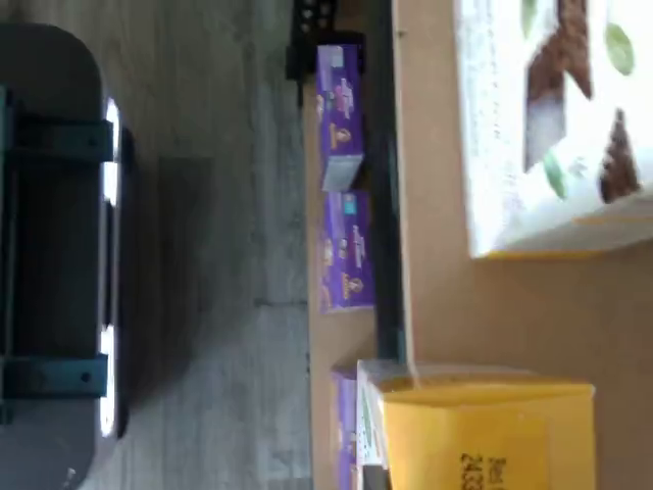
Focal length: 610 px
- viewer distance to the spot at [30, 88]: 66 cm
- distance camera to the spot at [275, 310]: 99 cm
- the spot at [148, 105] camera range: 102 cm
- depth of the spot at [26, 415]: 62 cm
